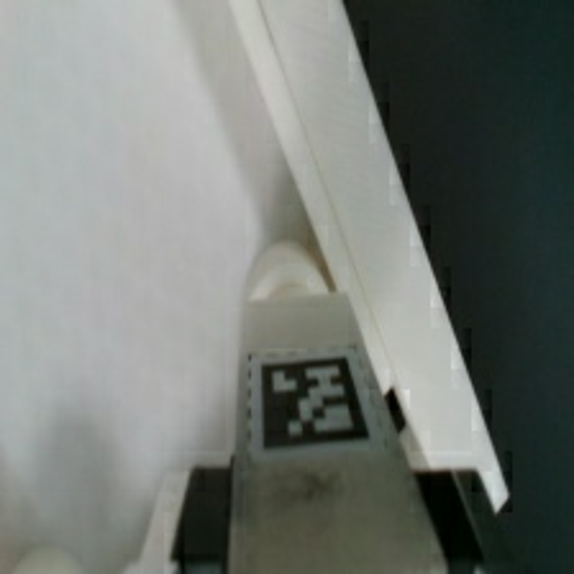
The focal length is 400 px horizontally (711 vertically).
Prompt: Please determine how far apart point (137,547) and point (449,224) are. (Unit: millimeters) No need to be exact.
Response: 141 millimeters.

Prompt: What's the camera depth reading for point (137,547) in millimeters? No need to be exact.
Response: 158 millimeters.

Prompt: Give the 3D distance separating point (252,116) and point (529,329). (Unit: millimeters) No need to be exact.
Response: 122 millimeters.

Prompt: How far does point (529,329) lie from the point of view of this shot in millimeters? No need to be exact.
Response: 167 millimeters.

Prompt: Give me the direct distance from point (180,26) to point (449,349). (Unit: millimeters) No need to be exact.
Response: 110 millimeters.

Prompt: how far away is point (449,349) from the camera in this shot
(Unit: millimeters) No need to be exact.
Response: 136 millimeters.

